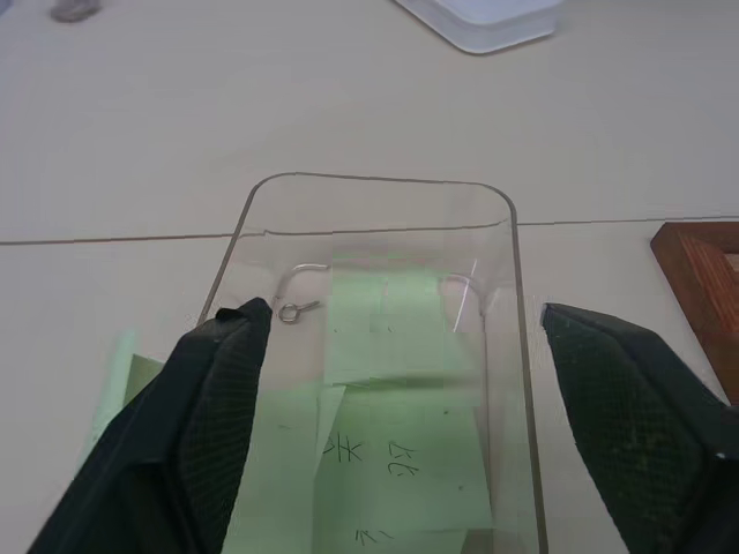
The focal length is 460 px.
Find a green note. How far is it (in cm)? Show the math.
Position in the image: (401, 470)
Endpoints: (321, 463), (481, 458)
Size in the image = √((481 − 321)² + (463 − 458)²) = 160 px
Actual size ≈ 5.7 cm
Distance from the camera = focal length × actual size ÷ size in the image = 460 × 5.7 ÷ 160 = 16.4 cm
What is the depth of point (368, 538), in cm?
14.1
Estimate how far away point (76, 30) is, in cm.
40.5
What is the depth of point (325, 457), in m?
0.156
